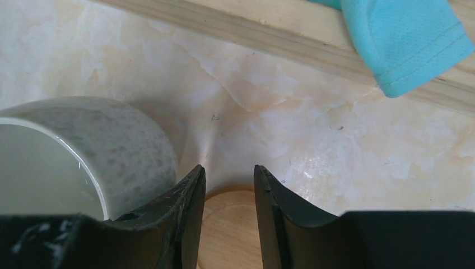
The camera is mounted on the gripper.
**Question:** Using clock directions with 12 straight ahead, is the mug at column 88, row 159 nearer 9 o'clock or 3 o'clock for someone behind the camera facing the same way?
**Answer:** 9 o'clock

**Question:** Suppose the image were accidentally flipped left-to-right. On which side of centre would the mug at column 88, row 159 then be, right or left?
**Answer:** right

